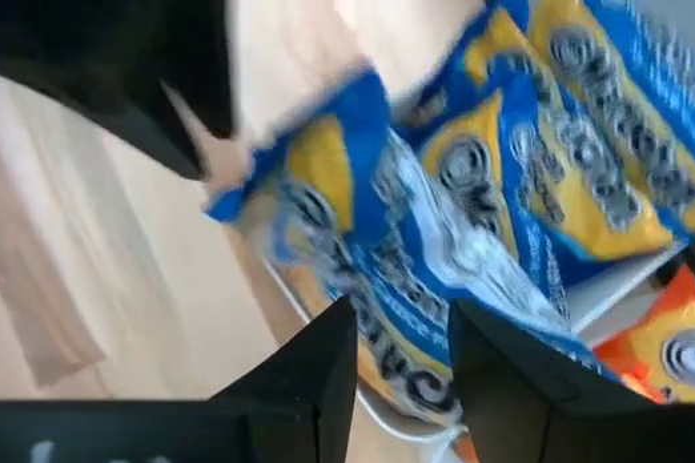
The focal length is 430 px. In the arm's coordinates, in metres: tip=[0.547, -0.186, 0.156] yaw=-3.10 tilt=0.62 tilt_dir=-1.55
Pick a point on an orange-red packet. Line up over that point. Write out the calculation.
Orange-red packet: pixel (679, 346)
Where the gripper would land: (394, 327)
Offset right in the image ~ 0.125 m
Offset up in the image ~ -0.006 m
Image right, in the arm's axes = (cos(yaw), sin(yaw)) = (cos(-3.10), sin(-3.10)) = (-0.999, -0.042)
Image up, in the arm's axes = (-sin(yaw), cos(yaw)) = (0.042, -0.999)
Move = offset right * image right + offset up * image up = 0.125 * (-0.999, -0.042) + (-0.006) * (0.042, -0.999) = (-0.125, 0.001) m
Goal = tip + move = (0.547, -0.186) + (-0.125, 0.001) = (0.422, -0.185) m
Length of the move = sqrt((-0.125)**2 + 0.001**2) = 0.125 m
Lined up before moving (within 0.02 m)? 0.125 >= 0.02, so no
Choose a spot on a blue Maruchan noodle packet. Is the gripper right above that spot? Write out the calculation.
Blue Maruchan noodle packet: pixel (626, 67)
Where the gripper would land: (394, 327)
Offset right in the image ~ 0.097 m
Offset up in the image ~ 0.106 m
Image right, in the arm's axes = (cos(yaw), sin(yaw)) = (cos(-3.10), sin(-3.10)) = (-0.999, -0.042)
Image up, in the arm's axes = (-sin(yaw), cos(yaw)) = (0.042, -0.999)
Move = offset right * image right + offset up * image up = 0.097 * (-0.999, -0.042) + 0.106 * (0.042, -0.999) = (-0.092, -0.110) m
Goal = tip + move = (0.547, -0.186) + (-0.092, -0.110) = (0.455, -0.296) m
Length of the move = sqrt((-0.092)**2 + (-0.110)**2) = 0.143 m
Lined up (within 0.02 m)? 0.143 >= 0.02, so no
